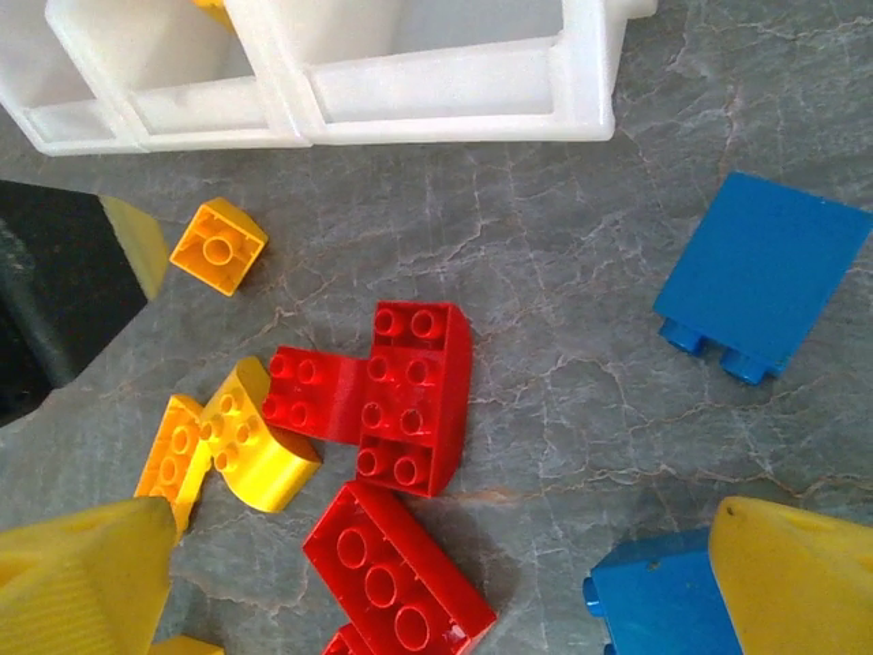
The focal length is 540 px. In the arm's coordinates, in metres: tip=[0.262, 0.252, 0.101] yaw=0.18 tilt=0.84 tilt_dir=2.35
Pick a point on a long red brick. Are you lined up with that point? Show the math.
Long red brick: at (396, 566)
Going straight down, the gripper lands at: (590, 486)
Error right in the image ≈ -0.059 m
Error up in the image ≈ -0.027 m
Image right, in the arm's axes = (cos(yaw), sin(yaw)) = (cos(0.18), sin(0.18)) = (0.984, 0.179)
Image up, in the arm's axes = (-sin(yaw), cos(yaw)) = (-0.179, 0.984)
Move = error right × image right + error up × image up = -0.059 × (0.984, 0.179) + (-0.027) × (-0.179, 0.984) = (-0.053, -0.037) m
Goal = tip + move = (0.262, 0.252) + (-0.053, -0.037) = (0.209, 0.215) m
Length of the move = √((-0.053)² + (-0.037)²) = 0.065 m
Lined up (within 0.02 m)? 0.065 ≥ 0.02, so no
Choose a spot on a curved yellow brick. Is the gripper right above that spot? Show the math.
Curved yellow brick: at (259, 444)
Going straight down, the gripper lands at: (590, 486)
Error right in the image ≈ -0.125 m
Error up in the image ≈ 0.012 m
Image right, in the arm's axes = (cos(yaw), sin(yaw)) = (cos(0.18), sin(0.18)) = (0.984, 0.179)
Image up, in the arm's axes = (-sin(yaw), cos(yaw)) = (-0.179, 0.984)
Move = error right × image right + error up × image up = -0.125 × (0.984, 0.179) + 0.012 × (-0.179, 0.984) = (-0.125, -0.011) m
Goal = tip + move = (0.262, 0.252) + (-0.125, -0.011) = (0.137, 0.241) m
Length of the move = √((-0.125)² + (-0.011)²) = 0.125 m
Lined up (within 0.02 m)? 0.125 ≥ 0.02, so no
